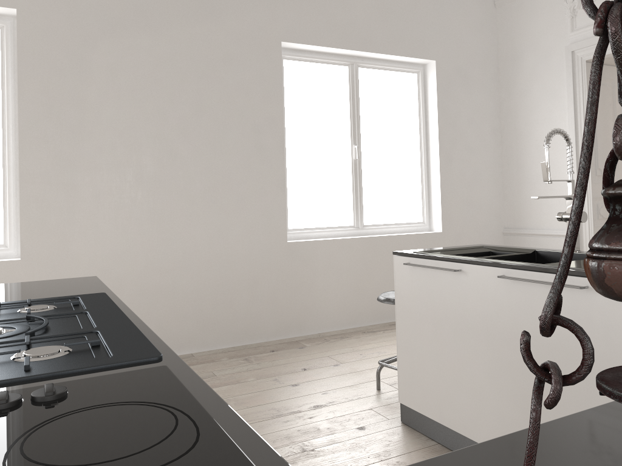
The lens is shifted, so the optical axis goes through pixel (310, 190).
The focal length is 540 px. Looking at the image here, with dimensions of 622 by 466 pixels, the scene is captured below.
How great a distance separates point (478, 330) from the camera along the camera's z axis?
2.29 m

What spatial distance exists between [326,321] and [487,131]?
2739 millimetres

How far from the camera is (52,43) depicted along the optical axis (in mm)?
3889

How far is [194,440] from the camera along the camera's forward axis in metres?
0.58

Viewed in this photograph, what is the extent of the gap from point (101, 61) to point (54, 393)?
12.3ft

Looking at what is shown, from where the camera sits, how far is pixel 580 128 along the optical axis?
5055 mm

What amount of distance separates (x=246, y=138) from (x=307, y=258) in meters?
1.19

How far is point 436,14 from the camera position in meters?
5.57

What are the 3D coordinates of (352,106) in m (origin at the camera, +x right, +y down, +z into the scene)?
(0.40, -0.82, 5.25)

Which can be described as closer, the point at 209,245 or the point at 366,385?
the point at 366,385

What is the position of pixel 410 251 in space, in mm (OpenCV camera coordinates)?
(518, 319, 2786)

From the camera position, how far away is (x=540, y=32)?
545 cm

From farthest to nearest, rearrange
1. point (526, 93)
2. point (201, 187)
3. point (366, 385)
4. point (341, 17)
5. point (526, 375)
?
1. point (526, 93)
2. point (341, 17)
3. point (201, 187)
4. point (366, 385)
5. point (526, 375)

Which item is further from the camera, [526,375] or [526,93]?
[526,93]

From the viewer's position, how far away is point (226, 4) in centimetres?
452

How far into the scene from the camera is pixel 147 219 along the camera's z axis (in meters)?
4.15

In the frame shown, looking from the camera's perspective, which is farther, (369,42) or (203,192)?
(369,42)

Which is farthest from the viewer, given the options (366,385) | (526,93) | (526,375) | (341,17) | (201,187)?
(526,93)

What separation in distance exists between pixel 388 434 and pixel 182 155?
2631 millimetres

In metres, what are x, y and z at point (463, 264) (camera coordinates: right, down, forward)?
(0.67, 0.33, 2.36)

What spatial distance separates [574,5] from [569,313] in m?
4.19

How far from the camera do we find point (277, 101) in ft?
15.4

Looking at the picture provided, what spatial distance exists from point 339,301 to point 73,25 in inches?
124
